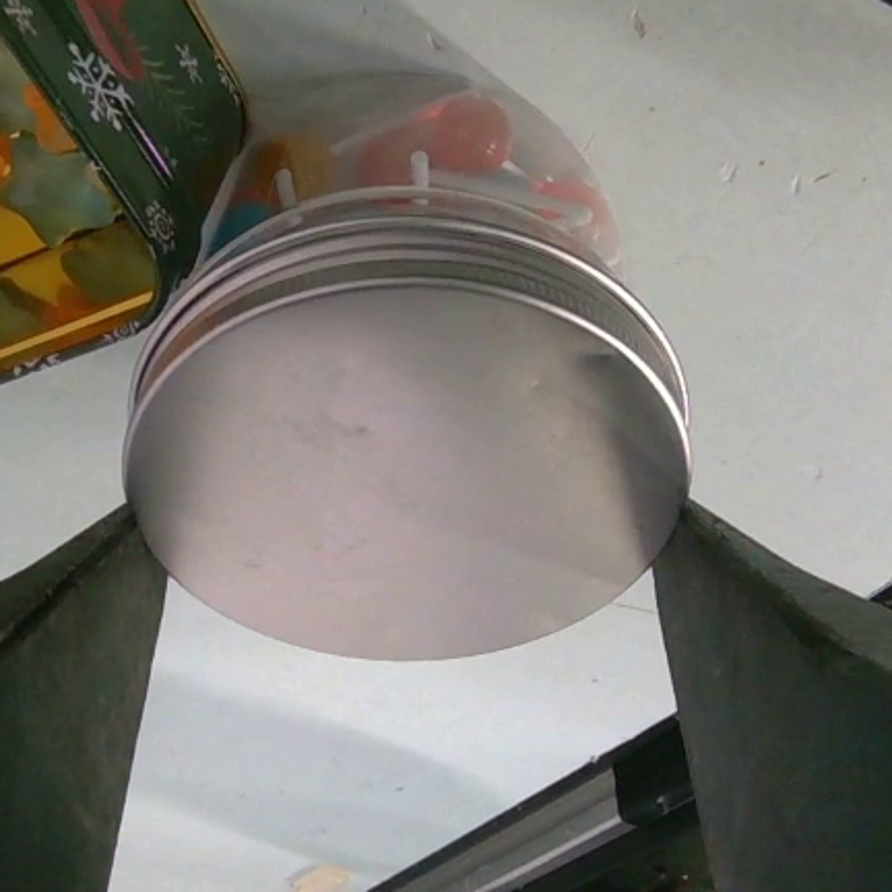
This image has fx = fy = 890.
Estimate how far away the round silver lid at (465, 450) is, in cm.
12.0
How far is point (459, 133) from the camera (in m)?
0.15
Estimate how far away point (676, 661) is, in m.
0.13
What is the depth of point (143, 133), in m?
0.12
